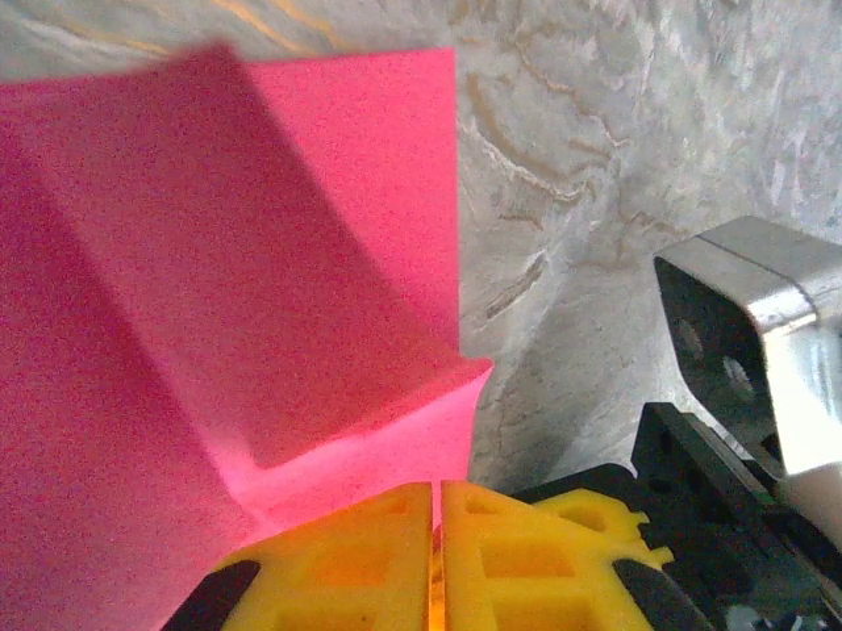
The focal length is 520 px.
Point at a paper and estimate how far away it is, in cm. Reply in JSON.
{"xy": [234, 364], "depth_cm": 7.5}
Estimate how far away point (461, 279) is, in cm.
10.8
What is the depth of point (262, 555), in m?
0.07
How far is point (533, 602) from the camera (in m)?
0.06
